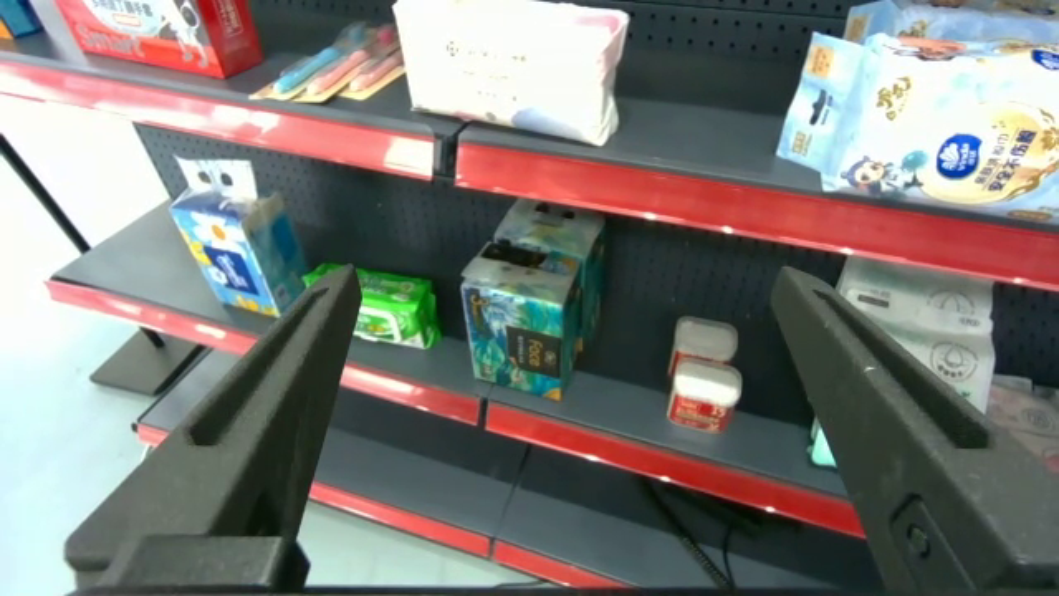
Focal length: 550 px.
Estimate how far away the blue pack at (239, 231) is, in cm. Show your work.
Physical span ~ 15.3 cm
Edges: (192, 255), (284, 209)
Span in the image = sqrt((284 - 192)**2 + (255 - 209)**2) = 103 px
Depth = focal length * physical span / span in the image = 550 * 15.3 / 103 = 81.7 cm
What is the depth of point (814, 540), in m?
0.948
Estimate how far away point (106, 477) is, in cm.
110.6
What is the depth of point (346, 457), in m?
1.018
